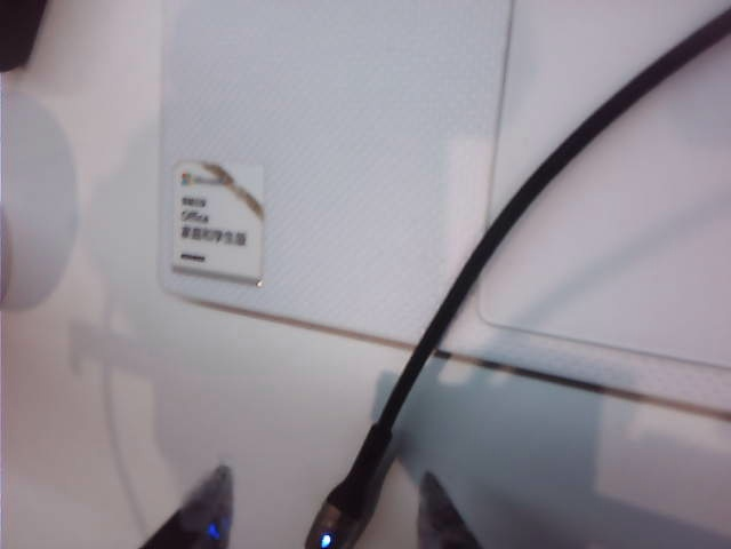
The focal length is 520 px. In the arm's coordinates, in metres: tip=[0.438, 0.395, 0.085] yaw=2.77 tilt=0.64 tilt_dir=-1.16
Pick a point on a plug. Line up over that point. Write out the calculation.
Plug: at (344, 516)
Spot straight below the gripper: (398, 417)
Gap right in the picture ≈ -0.011 m
Gap up in the picture ≈ -0.026 m
Picture right, in the arm's axes = (cos(yaw), sin(yaw)) = (cos(2.77), sin(2.77)) = (-0.932, 0.363)
Picture up, in the arm's axes = (-sin(yaw), cos(yaw)) = (-0.363, -0.932)
Move = gap right × picture right + gap up × picture up = -0.011 × (-0.932, 0.363) + (-0.026) × (-0.363, -0.932) = (0.020, 0.020) m
Target = tip + move = (0.438, 0.395) + (0.020, 0.020) = (0.458, 0.415) m
Length of the move = √(0.020² + 0.020²) = 0.028 m
Lined up before moving (within 0.02 m)? 0.028 ≥ 0.02, so no
